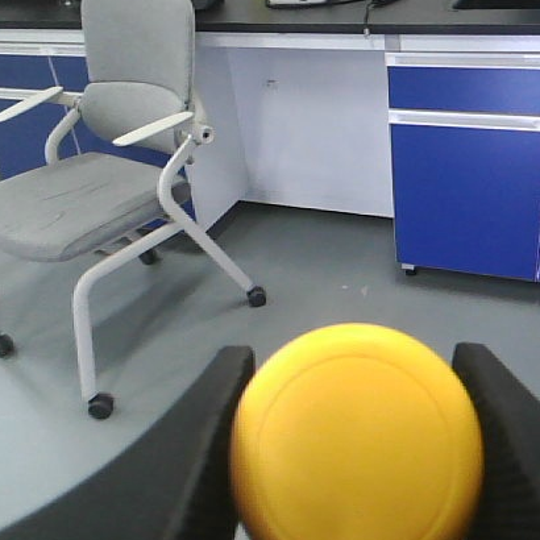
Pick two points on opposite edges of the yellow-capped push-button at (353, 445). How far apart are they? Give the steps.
True size ≈ 3.6 cm
Endpoints: (232, 445), (482, 445)
Size in pixels = 482 - 232 = 250 px
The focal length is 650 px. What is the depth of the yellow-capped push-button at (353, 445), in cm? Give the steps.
Distance = focal length × true size / size in pixels = 650 × 3.6 / 250 = 9.4 cm
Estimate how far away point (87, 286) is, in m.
1.470
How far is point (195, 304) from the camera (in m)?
1.940
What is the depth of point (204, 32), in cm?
169.2
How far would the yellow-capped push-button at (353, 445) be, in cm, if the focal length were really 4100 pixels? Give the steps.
Distance = focal length × true size / size in pixels = 4100 × 3.6 / 250 = 59.0 cm
